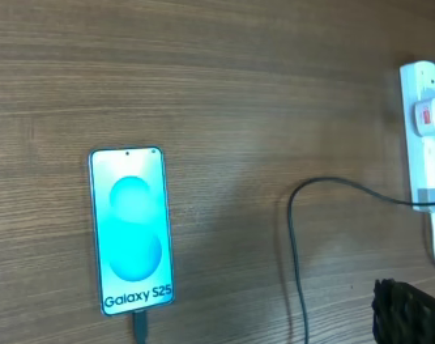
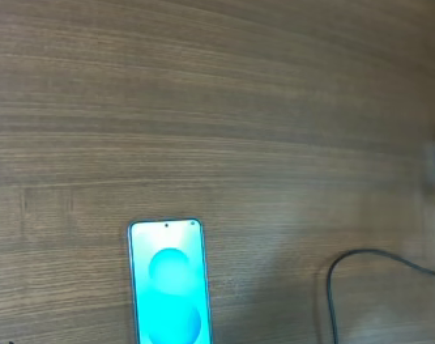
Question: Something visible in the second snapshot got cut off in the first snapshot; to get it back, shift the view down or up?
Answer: up

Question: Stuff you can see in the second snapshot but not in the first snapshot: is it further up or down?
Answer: up

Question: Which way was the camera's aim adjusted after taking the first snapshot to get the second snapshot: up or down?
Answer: up

